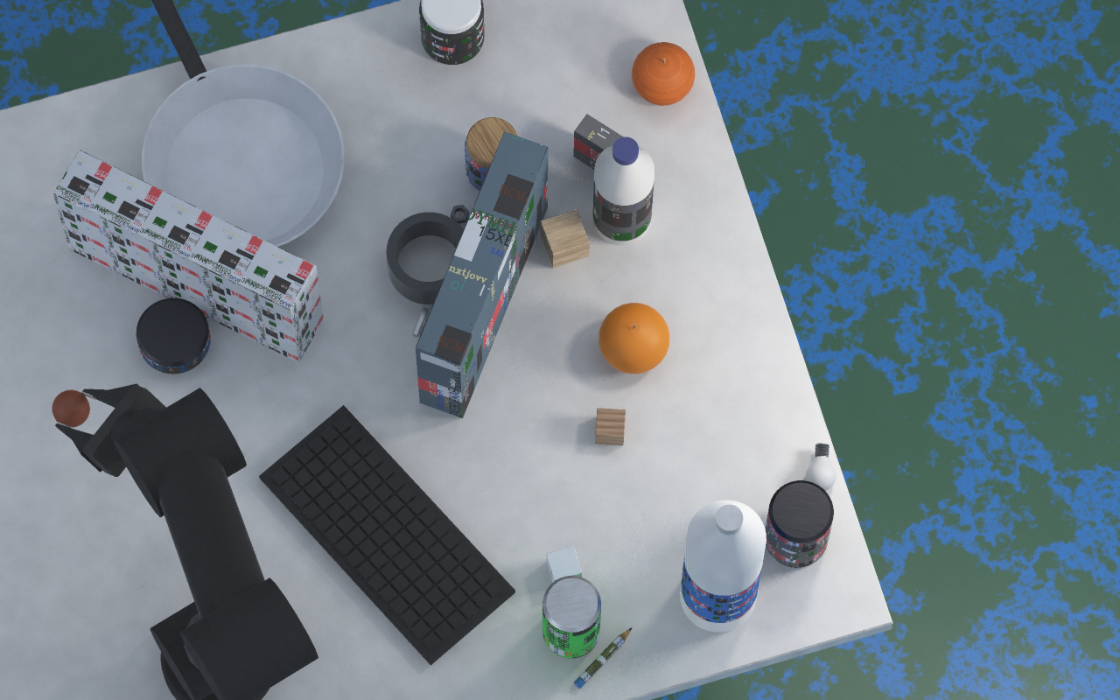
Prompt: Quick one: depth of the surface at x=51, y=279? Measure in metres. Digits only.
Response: 5.16

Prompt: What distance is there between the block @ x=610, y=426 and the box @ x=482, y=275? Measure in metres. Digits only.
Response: 0.25

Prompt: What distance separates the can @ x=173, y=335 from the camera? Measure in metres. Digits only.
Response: 5.10

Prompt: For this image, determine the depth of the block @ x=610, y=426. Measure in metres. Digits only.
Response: 5.07

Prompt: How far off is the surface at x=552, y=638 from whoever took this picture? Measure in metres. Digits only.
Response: 4.96

